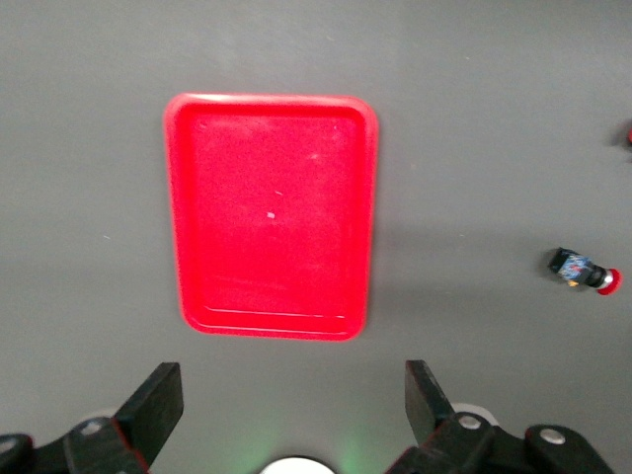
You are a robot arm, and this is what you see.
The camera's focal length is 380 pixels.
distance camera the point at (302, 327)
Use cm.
55.6cm
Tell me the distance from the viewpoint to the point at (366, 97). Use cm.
47.7cm
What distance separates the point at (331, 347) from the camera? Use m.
0.584m
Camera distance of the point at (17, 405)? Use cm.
66.1cm
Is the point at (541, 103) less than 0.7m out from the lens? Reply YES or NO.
YES
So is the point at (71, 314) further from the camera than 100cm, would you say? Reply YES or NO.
NO
